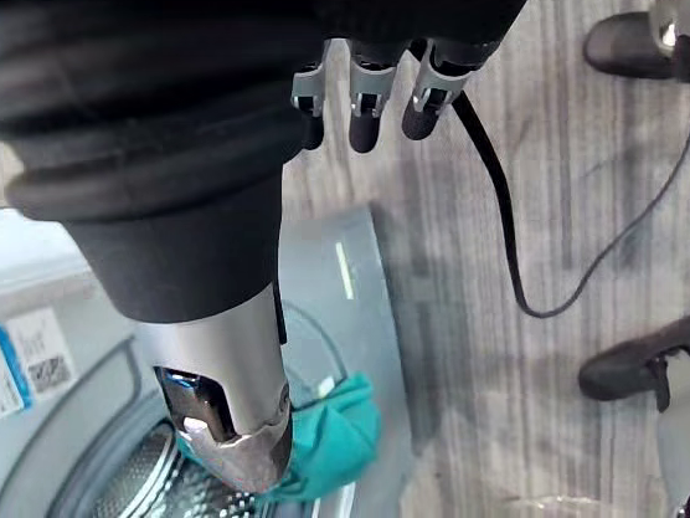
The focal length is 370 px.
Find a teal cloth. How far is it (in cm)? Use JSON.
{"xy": [336, 430], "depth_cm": 49.2}
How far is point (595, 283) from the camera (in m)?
0.507
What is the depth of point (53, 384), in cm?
27.4
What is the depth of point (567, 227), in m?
0.509
